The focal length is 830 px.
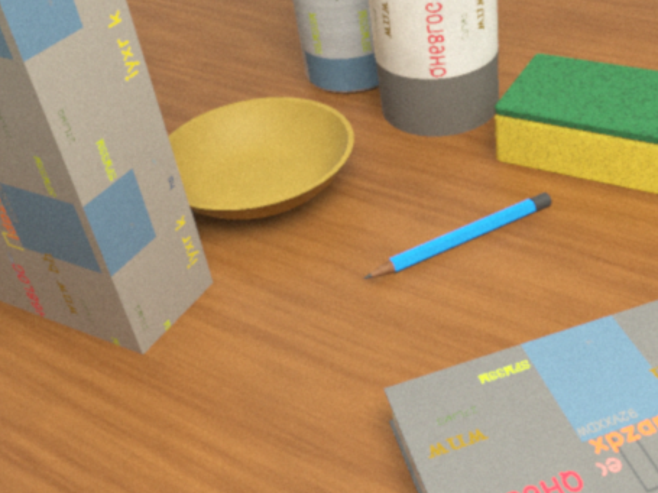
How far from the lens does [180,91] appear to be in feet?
1.94

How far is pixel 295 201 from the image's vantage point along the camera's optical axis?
1.430 feet

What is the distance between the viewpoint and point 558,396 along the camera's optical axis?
0.31 metres

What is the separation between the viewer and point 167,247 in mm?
390

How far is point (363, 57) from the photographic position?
53.6cm

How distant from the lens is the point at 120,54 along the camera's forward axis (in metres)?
0.34

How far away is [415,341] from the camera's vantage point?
375mm

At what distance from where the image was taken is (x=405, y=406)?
32.1 centimetres

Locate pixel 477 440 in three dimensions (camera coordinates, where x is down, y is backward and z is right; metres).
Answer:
(0.071, -0.304, 0.055)

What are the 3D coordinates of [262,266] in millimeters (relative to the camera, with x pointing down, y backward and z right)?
(10, -431, -33)

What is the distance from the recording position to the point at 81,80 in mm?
324
